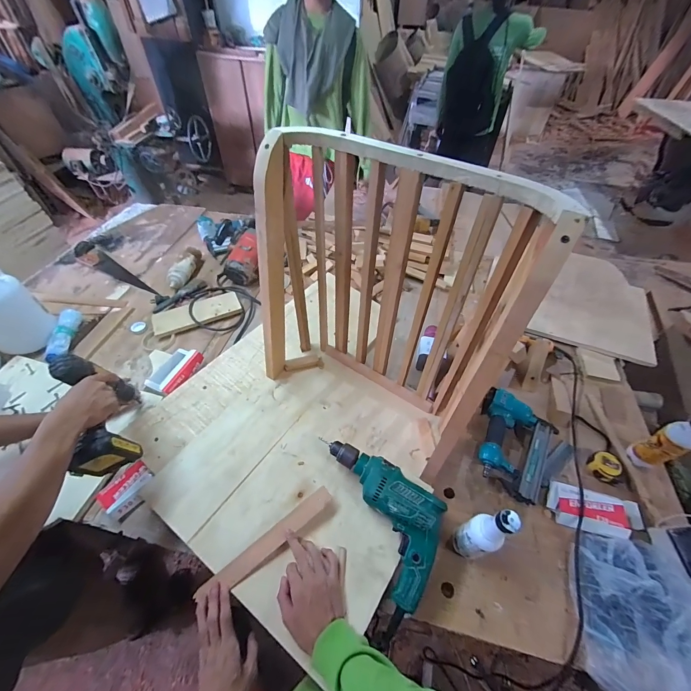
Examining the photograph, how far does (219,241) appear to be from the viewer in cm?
109.7

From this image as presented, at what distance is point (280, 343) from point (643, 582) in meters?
0.810

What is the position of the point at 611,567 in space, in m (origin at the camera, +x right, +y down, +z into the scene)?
(0.481, 0.402, 0.568)

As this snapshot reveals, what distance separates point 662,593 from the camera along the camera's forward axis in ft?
1.752

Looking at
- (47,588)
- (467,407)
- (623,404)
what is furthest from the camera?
(623,404)

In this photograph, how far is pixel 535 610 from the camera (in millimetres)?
563

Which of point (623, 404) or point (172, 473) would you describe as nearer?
point (172, 473)

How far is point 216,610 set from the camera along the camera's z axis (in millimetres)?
506

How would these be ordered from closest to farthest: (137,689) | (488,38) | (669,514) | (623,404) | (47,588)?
(47,588) < (669,514) < (623,404) < (137,689) < (488,38)

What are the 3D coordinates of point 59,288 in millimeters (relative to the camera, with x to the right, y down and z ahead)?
(-959, -189, 1053)

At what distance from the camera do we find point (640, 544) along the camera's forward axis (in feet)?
1.982

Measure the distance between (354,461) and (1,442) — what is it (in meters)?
0.773

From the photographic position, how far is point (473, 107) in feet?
6.265

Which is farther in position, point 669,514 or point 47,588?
point 669,514

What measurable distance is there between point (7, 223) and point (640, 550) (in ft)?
9.195

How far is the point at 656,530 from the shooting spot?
0.610 m

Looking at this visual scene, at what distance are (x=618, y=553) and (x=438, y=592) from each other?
34.1 cm

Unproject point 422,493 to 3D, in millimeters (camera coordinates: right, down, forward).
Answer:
(140, 269, 568)

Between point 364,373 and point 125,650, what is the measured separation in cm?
126.7

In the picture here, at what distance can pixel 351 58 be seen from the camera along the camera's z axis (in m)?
1.365

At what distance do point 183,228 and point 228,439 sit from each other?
3.350 ft

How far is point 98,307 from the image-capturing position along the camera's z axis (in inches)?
40.14

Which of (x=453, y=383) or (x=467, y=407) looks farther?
(x=453, y=383)
